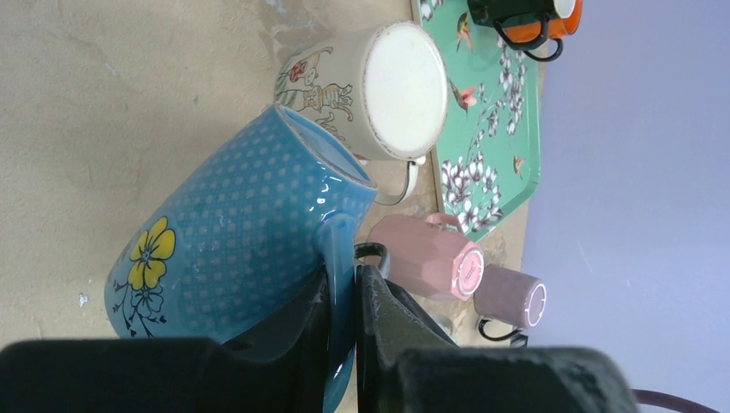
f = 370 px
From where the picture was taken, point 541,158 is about seventy-four centimetres away.
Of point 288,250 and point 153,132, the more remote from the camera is point 153,132.
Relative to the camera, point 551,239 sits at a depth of seventy-three centimetres.
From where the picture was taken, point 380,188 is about forty-two centimetres away.
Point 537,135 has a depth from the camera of sixty-seven centimetres.
